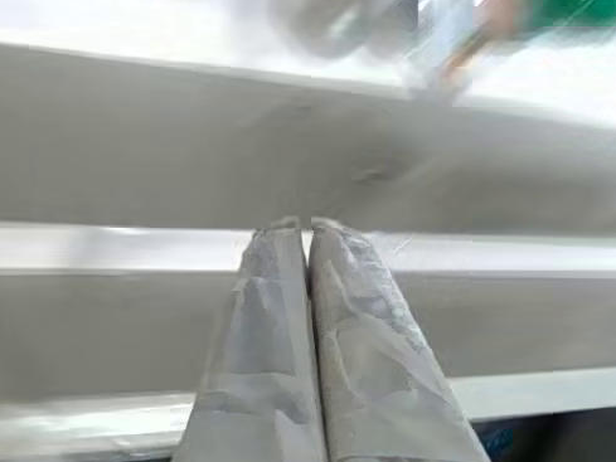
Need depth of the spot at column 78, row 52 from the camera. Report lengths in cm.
33.9
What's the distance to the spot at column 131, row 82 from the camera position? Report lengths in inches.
13.8
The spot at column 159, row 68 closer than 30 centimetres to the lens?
No.
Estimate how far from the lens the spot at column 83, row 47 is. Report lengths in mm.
340
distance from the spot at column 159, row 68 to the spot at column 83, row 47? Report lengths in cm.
3.4
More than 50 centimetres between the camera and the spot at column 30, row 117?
No.
